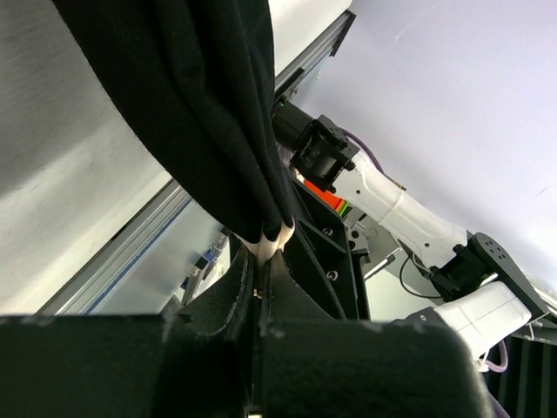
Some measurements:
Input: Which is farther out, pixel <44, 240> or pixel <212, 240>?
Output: Pixel <212, 240> sits farther back.
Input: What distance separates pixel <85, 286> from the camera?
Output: 30.0 centimetres from the camera.
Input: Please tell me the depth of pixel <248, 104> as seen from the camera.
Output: 10.7 centimetres from the camera.
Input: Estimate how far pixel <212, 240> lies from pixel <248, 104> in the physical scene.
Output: 84.1 centimetres
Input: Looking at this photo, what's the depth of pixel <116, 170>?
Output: I'd say 21.9 centimetres.
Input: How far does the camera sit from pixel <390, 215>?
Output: 48.0 centimetres.
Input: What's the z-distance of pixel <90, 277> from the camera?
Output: Estimated at 29.9 centimetres.
